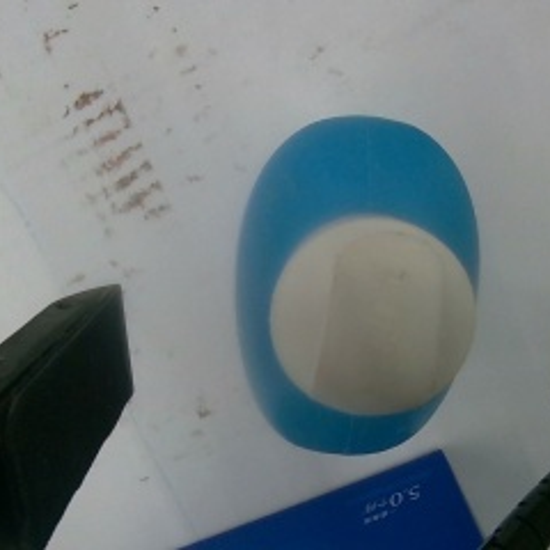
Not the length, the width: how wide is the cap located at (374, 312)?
The real width of the cap located at (374, 312) is roughly 0.032 m.
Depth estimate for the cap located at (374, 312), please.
The cap located at (374, 312) lies at roughly 0.072 m from the camera.
